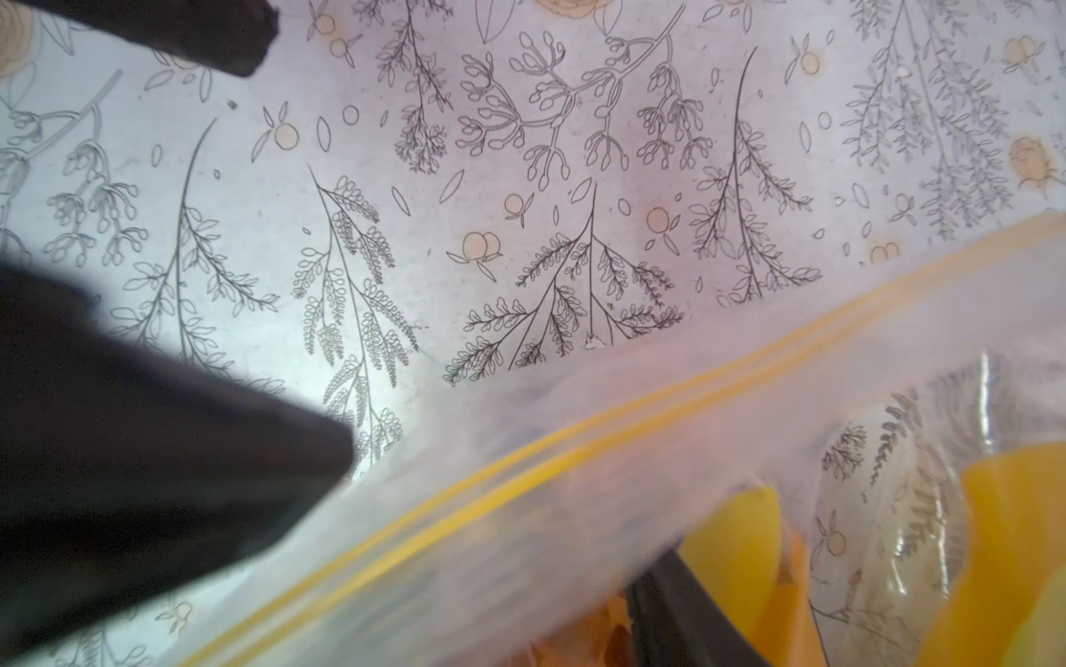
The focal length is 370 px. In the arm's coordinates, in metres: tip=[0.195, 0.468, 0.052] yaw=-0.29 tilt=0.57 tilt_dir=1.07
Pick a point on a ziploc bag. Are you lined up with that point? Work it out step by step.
Ziploc bag: pixel (438, 543)
Spot straight below the gripper: (514, 490)
Error right in the image ≈ -0.026 m
Error up in the image ≈ -0.015 m
Image right, in the arm's axes = (cos(yaw), sin(yaw)) = (cos(-0.29), sin(-0.29)) = (0.958, -0.286)
Image up, in the arm's axes = (-sin(yaw), cos(yaw)) = (0.286, 0.958)
Move = error right × image right + error up × image up = -0.026 × (0.958, -0.286) + (-0.015) × (0.286, 0.958) = (-0.029, -0.007) m
New position = tip + move = (0.195, 0.468) + (-0.029, -0.007) = (0.166, 0.461) m
Length of the move = √((-0.029)² + (-0.007)²) = 0.030 m
Lined up (within 0.02 m)? 0.030 ≥ 0.02, so no
